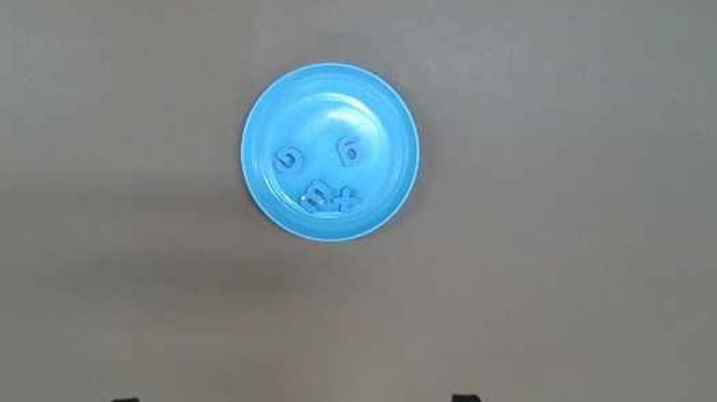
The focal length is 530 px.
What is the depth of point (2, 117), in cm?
60.8
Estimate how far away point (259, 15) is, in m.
0.580
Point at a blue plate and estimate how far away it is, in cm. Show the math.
Location: (289, 110)
Endpoints: (241, 152), (419, 152)
Span in the image = 419 - 241 = 178 px
Physical span ≈ 19.8 cm
Depth = focal length * physical span / span in the image = 530 * 19.8 / 178 = 59.0 cm
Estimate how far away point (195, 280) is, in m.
0.639
